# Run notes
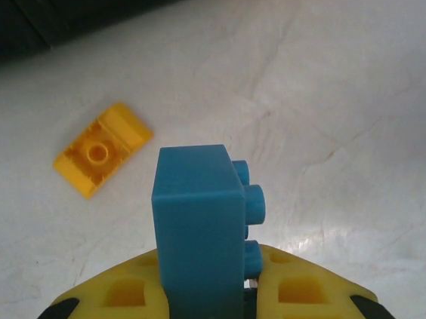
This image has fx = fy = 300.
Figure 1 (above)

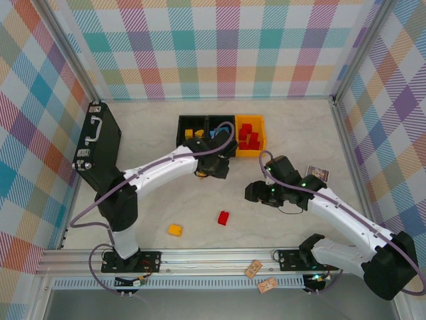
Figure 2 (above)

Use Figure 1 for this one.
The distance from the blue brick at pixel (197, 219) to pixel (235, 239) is 9 millimeters.
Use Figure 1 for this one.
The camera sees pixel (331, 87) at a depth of 208 millimeters.
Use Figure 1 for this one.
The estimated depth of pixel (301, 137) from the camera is 210 millimeters.
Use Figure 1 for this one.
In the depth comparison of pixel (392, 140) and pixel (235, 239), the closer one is pixel (235, 239).
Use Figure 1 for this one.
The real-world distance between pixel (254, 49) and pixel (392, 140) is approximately 120 millimeters.
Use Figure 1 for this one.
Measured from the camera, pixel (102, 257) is 211 millimeters away.
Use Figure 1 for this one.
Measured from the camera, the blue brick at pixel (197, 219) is 60 millimeters away.
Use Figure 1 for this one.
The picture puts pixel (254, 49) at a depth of 202 millimeters.
